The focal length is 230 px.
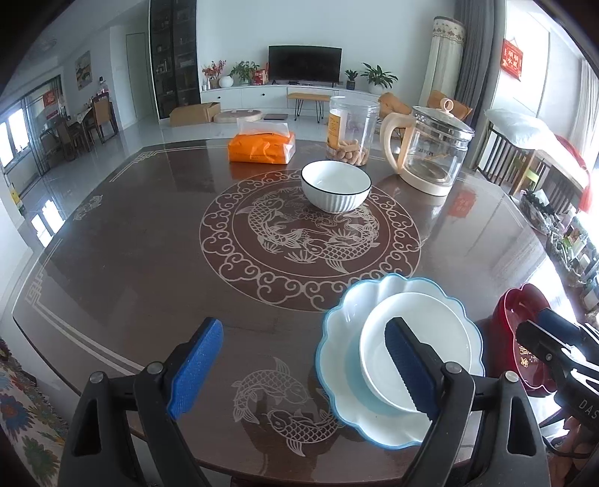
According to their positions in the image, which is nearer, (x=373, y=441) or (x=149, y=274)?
(x=373, y=441)

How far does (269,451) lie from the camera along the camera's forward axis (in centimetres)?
15.7

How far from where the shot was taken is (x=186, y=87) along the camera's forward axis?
7.157ft

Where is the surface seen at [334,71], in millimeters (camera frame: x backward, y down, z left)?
(-2060, -2205, -378)

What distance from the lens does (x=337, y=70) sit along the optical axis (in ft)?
6.693

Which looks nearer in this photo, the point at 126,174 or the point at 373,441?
the point at 373,441

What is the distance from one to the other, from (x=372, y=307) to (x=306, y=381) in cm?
10.4

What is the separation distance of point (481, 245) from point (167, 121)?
3.674m

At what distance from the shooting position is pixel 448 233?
0.369m

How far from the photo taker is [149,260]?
0.295m

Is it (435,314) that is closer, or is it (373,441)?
(373,441)

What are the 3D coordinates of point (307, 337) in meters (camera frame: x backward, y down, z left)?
(-0.239, 0.086, -0.004)

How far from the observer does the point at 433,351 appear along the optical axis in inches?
3.11

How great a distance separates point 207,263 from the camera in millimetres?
299

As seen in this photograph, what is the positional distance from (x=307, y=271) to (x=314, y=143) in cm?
44.2

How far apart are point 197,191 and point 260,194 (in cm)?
13.4

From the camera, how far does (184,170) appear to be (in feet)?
1.552
